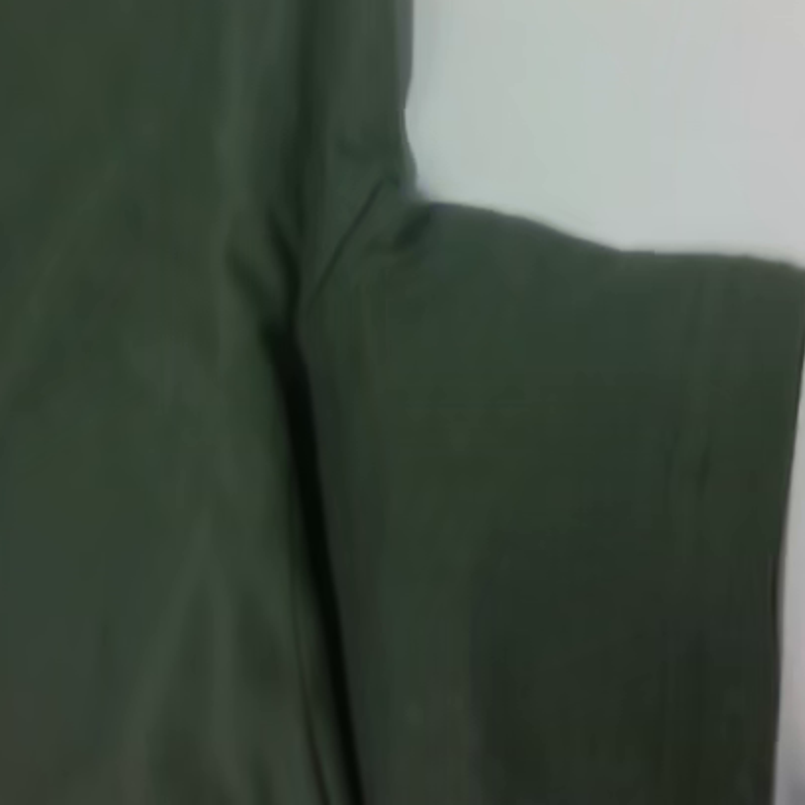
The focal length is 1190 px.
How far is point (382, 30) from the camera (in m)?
0.278
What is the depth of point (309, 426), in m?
0.269
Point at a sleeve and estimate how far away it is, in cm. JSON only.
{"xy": [554, 414], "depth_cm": 24.1}
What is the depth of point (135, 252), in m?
0.303
